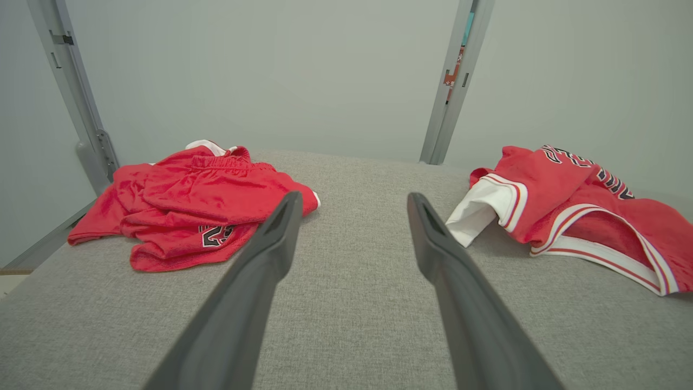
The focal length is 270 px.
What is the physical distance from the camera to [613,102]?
0.69 metres

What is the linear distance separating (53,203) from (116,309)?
66.4cm

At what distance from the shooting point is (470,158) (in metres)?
0.79

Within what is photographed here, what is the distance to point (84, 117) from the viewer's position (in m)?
0.71

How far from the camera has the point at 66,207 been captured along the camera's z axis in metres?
0.64

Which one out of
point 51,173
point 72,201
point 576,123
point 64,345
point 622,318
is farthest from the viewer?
point 576,123

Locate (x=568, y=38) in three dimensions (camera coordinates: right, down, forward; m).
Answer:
(0.540, -0.362, 0.619)

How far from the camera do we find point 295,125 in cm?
75.5

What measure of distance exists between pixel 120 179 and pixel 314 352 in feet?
1.02

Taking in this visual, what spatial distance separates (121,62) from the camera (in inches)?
26.66

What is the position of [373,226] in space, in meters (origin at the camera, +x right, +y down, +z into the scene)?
(0.032, 0.045, 0.304)

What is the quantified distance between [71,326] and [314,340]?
0.18 meters

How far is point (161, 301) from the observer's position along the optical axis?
211 millimetres

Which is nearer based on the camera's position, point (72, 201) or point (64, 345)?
point (64, 345)

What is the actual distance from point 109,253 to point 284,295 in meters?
0.18

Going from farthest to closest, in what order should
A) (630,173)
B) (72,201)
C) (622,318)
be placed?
(630,173), (72,201), (622,318)

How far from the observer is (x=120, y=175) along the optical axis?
32.1cm

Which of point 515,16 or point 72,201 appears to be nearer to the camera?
point 515,16

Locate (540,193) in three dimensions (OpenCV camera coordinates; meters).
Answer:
(0.201, 0.007, 0.271)

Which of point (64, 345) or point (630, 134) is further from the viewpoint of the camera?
point (630, 134)

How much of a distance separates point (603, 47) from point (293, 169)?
2.681 ft

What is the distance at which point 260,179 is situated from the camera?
0.980 ft

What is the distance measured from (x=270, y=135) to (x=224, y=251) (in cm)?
57.3
